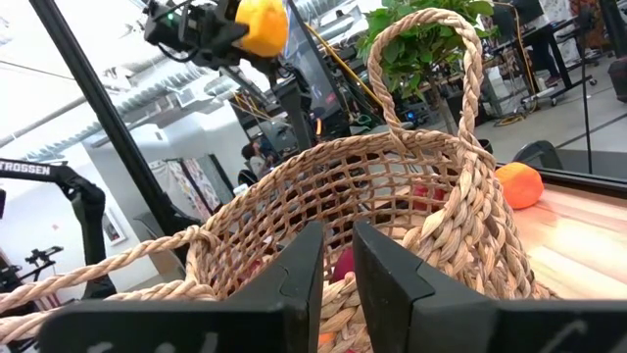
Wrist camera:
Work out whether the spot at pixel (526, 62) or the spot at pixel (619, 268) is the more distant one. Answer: The spot at pixel (526, 62).
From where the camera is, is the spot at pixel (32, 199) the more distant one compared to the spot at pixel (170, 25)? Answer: Yes.
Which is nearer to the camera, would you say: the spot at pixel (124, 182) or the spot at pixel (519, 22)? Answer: The spot at pixel (519, 22).
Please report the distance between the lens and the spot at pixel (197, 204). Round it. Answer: 5.0 meters.
